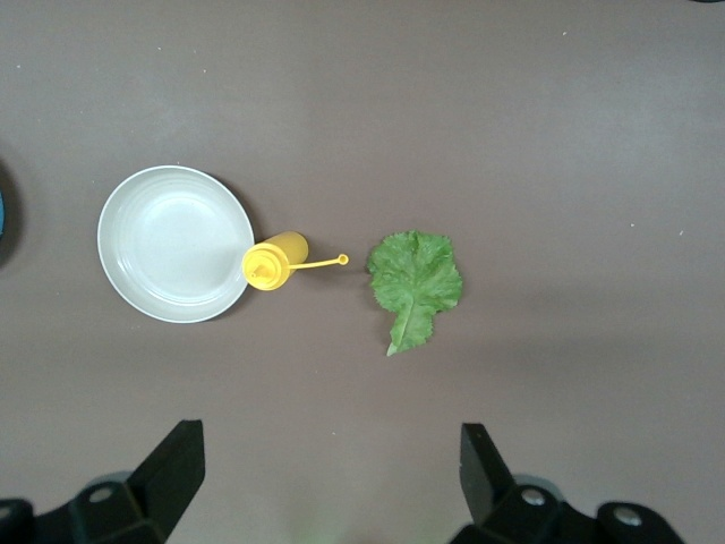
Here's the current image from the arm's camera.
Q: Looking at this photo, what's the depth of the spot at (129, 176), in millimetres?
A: 555mm
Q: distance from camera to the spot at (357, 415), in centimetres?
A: 61.6cm
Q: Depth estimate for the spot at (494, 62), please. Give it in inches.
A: 20.6in
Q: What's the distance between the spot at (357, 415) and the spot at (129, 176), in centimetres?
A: 43.8cm
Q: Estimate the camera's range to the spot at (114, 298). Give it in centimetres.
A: 58.7cm
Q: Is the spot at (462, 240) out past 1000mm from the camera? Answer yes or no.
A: no
